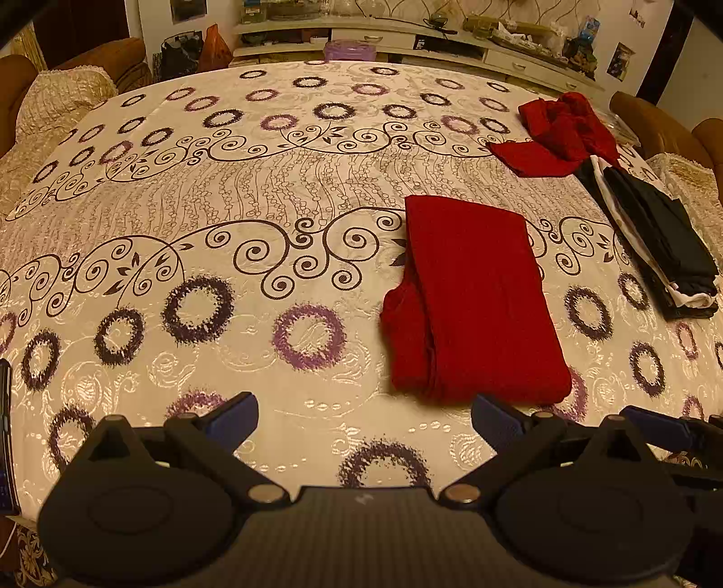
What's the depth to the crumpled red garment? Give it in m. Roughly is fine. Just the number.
0.45
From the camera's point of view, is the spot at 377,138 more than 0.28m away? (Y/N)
Y
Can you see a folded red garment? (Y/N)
Y
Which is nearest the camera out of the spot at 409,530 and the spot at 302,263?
spot at 409,530
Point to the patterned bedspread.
253,235
